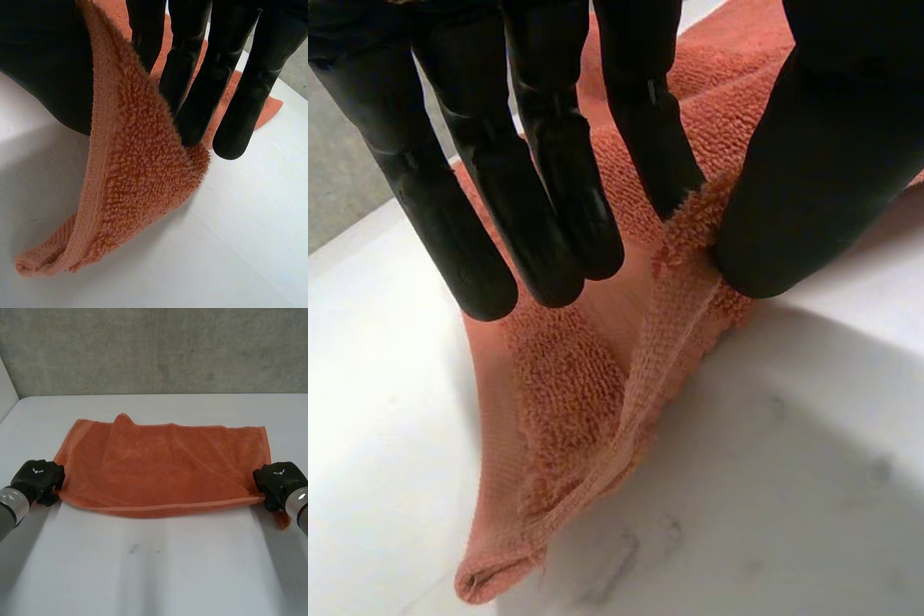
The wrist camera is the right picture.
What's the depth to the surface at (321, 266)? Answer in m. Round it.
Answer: 0.47m
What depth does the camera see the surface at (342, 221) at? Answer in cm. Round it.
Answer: 57cm
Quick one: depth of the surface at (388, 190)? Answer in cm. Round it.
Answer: 58cm
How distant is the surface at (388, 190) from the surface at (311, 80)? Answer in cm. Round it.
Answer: 13cm
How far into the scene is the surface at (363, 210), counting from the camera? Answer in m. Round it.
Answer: 0.57m
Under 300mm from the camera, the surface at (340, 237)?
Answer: No
